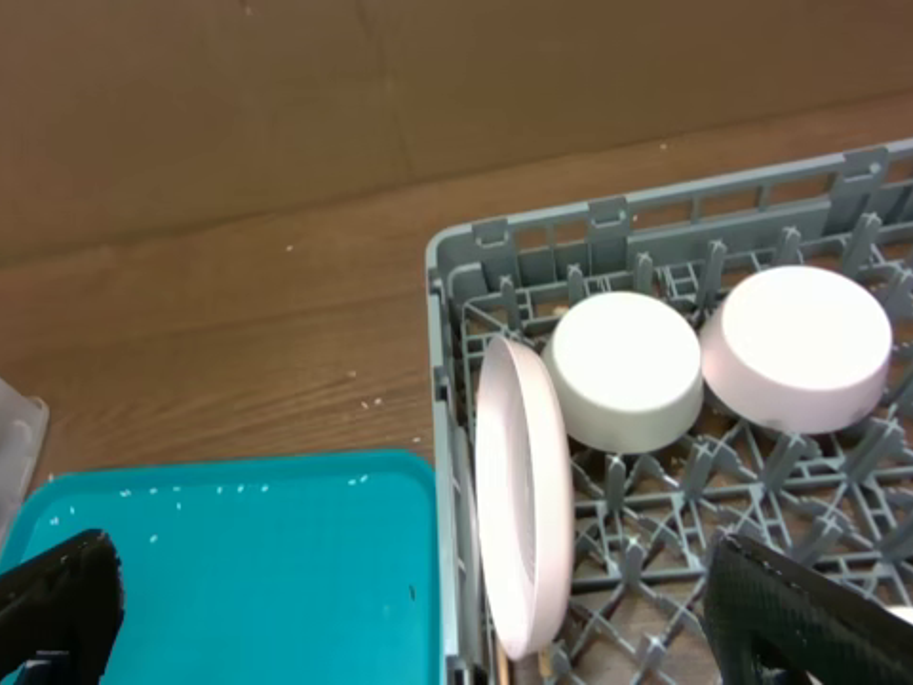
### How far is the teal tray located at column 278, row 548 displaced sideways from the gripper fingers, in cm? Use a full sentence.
For the fingers to line up with the teal tray, the hand should shift 11.1 cm to the left.

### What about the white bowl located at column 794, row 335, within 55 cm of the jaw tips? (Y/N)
Y

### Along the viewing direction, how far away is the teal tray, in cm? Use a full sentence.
The distance between the lens and the teal tray is 50.4 cm.

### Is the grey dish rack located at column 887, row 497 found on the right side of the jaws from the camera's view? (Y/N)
Y

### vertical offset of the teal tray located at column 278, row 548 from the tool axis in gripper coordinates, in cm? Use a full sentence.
In the gripper's own frame, the vertical correction needed to align with the teal tray located at column 278, row 548 is 29.4 cm down.

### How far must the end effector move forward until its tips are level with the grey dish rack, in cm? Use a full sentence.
Counting only the direction the gripper points, the grey dish rack is ahead of the jaw tips by 25.0 cm.

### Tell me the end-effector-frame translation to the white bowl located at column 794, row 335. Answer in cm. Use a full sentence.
In the gripper frame, the offset from the fingertips to the white bowl located at column 794, row 335 is 24.6 cm to the right, 9.2 cm down and 29.3 cm forward.

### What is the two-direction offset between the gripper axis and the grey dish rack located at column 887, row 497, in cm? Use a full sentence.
Aligning the claw with the grey dish rack located at column 887, row 497 in the gripper's own frame takes 30.9 cm to the right and 18.8 cm down.

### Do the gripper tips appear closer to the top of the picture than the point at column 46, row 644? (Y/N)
Y.

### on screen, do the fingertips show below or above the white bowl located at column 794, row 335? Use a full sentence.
In the photo, the fingertips are below the white bowl located at column 794, row 335.

